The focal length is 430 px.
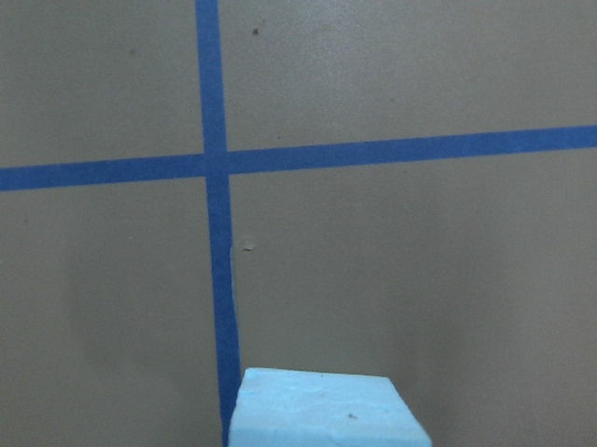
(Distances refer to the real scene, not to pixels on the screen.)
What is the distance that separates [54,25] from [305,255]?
0.492 feet

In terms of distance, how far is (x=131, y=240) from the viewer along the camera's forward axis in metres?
0.19

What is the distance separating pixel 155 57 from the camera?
18.9 cm

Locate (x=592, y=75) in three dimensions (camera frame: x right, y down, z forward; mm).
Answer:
(132, -66, 192)

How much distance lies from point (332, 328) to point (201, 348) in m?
0.06

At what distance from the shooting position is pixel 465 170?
190mm

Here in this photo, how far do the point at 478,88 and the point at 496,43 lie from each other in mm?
22

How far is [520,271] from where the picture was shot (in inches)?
7.47

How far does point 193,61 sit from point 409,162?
105mm

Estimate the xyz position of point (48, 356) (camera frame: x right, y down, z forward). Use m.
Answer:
(-0.108, 0.058, 0.186)

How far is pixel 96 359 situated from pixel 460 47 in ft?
0.69

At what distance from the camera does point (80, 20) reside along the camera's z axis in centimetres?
18.9

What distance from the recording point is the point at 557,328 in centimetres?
18.9

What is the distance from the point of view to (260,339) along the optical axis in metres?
0.19

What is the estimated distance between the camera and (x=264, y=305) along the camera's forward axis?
0.19 m

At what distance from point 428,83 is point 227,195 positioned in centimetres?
10.2

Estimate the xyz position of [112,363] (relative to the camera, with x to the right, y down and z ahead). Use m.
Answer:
(-0.081, 0.061, 0.186)

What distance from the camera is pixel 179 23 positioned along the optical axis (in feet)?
0.62
